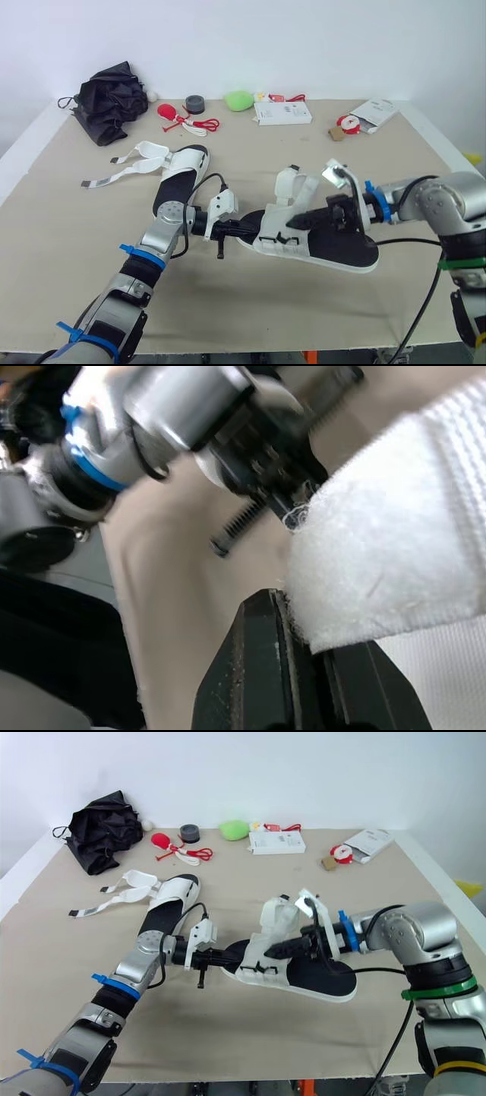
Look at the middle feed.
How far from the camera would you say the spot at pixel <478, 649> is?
It's 15.8 centimetres away.
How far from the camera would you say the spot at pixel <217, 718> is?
It's 6.0 centimetres away.
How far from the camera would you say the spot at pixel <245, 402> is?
It's 18.9 centimetres away.
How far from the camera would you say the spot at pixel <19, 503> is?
It's 31.2 centimetres away.
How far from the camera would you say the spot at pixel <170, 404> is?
It's 16.6 centimetres away.
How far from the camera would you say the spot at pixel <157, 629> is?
It's 32.9 centimetres away.
